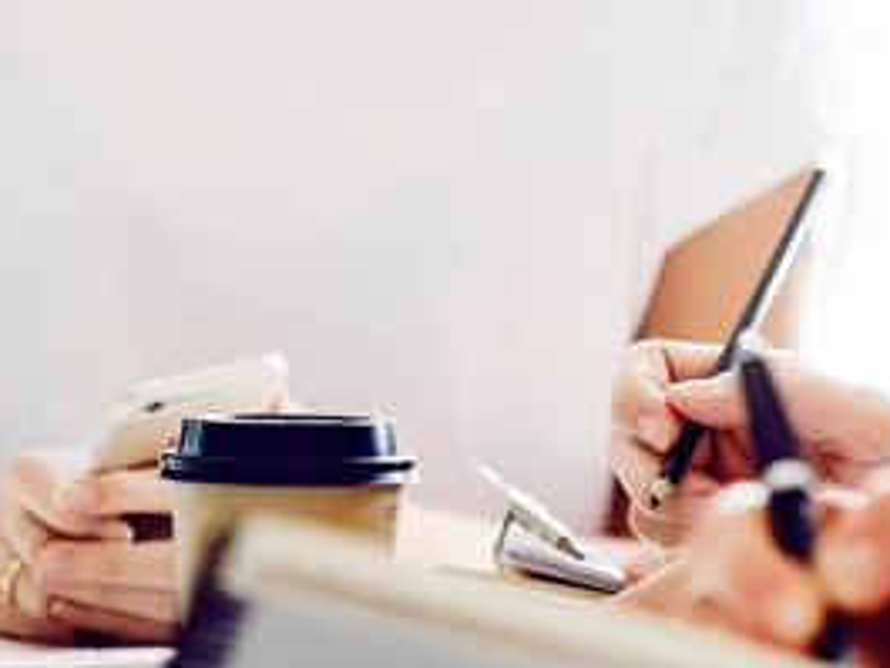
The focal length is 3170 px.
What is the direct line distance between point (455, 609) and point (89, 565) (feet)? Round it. 2
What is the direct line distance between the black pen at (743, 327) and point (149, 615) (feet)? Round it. 1
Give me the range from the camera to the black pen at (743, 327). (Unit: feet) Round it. 4
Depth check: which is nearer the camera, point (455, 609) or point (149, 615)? point (455, 609)
